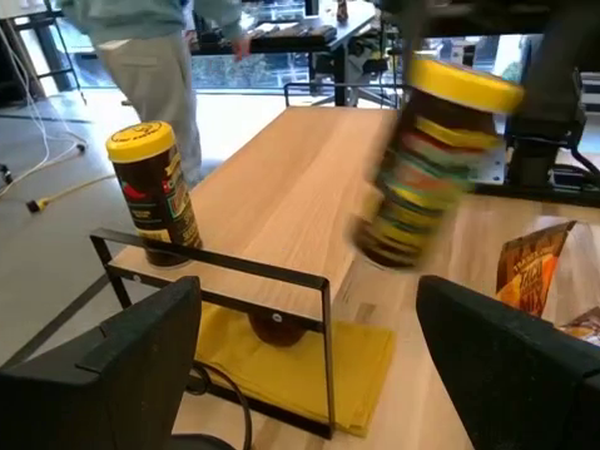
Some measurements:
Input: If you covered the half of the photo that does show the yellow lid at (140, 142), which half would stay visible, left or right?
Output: right
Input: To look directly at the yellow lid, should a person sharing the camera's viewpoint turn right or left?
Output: left
